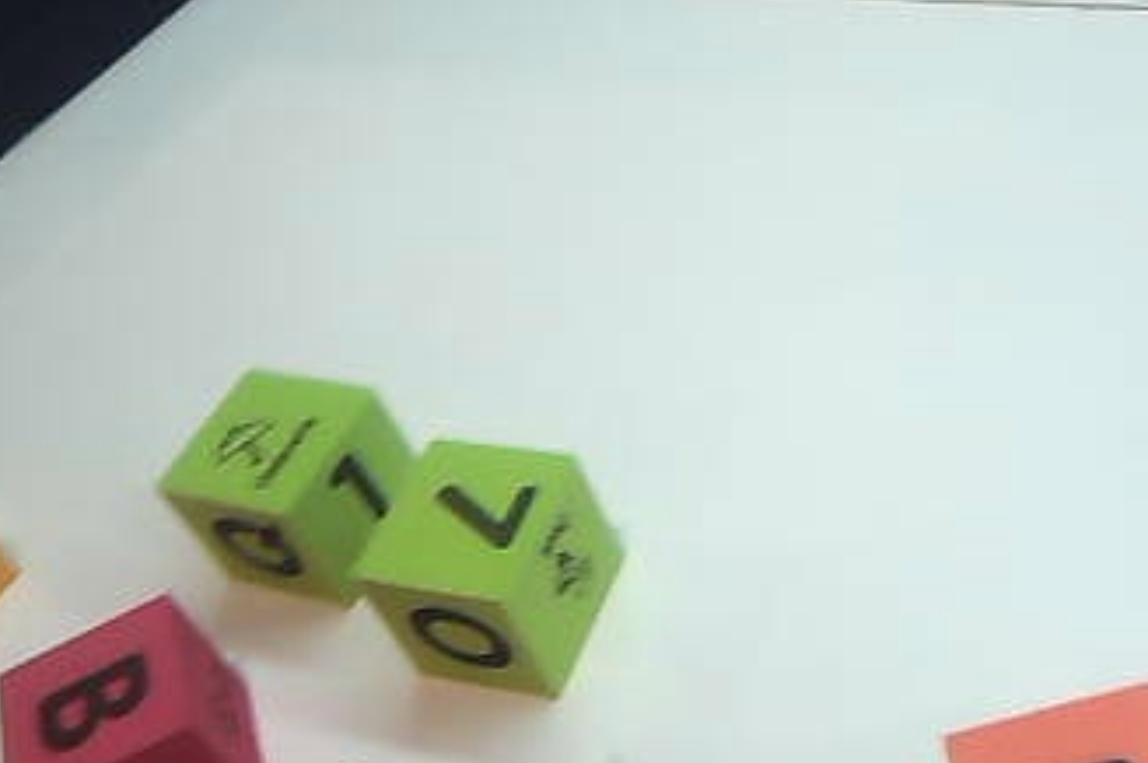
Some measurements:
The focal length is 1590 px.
* **breadth of the lime-green cube @ column 488, row 572:** 6.6 cm
